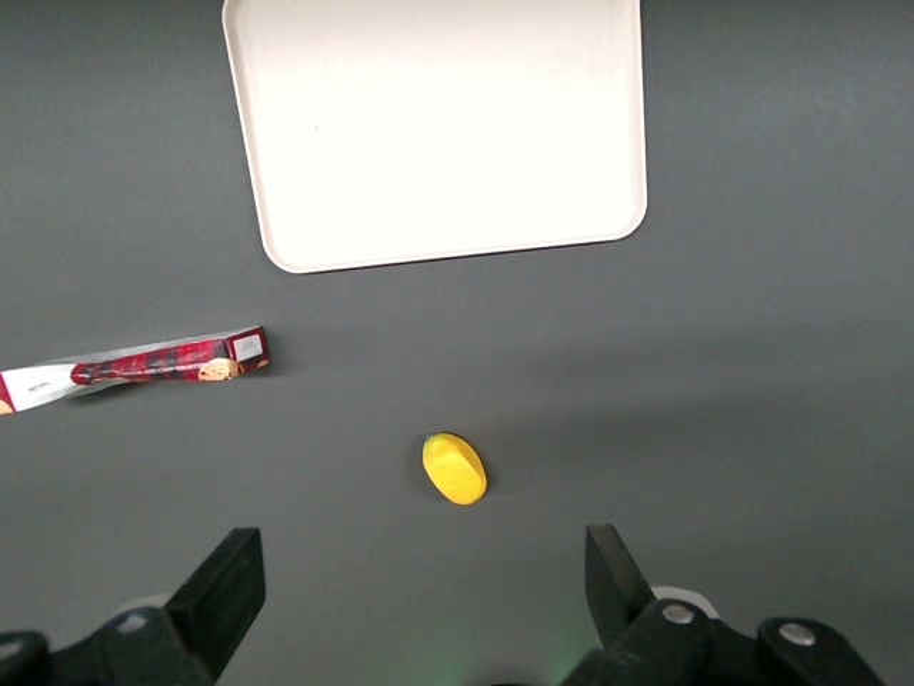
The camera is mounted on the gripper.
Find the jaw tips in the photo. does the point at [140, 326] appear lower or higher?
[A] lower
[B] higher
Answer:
[B] higher
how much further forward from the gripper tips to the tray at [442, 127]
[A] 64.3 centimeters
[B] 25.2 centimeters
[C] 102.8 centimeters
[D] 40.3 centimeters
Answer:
[D] 40.3 centimeters
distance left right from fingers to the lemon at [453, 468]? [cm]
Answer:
Right: 0.7 centimeters
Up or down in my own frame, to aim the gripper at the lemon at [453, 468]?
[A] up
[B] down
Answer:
[B] down
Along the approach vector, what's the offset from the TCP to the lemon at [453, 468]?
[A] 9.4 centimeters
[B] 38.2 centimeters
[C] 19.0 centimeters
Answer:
[B] 38.2 centimeters
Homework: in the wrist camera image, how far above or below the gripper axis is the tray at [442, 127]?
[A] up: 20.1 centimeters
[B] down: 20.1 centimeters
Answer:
[A] up: 20.1 centimeters
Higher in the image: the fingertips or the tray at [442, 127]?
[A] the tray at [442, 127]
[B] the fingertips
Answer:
[A] the tray at [442, 127]
